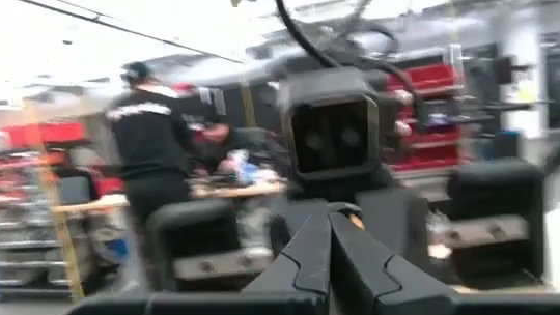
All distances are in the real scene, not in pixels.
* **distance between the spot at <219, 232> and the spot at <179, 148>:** 6.1 feet
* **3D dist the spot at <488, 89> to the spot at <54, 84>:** 15.9 feet
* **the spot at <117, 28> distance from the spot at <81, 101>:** 3.1 feet
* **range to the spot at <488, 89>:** 12.3 feet
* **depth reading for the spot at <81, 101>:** 13.1 feet
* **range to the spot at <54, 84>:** 12.4 feet
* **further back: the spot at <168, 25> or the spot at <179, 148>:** the spot at <168, 25>
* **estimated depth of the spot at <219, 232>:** 0.6 feet
